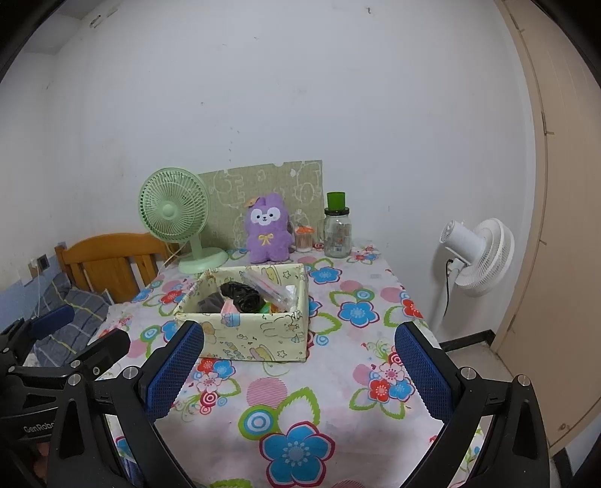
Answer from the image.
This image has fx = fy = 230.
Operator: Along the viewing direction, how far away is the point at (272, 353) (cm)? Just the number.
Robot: 31.9
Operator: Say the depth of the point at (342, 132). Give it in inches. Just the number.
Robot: 25.9
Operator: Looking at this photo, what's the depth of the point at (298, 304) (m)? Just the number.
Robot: 0.309
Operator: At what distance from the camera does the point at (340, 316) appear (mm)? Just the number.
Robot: 426
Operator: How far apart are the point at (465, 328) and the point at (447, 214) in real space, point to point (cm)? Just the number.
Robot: 71.1
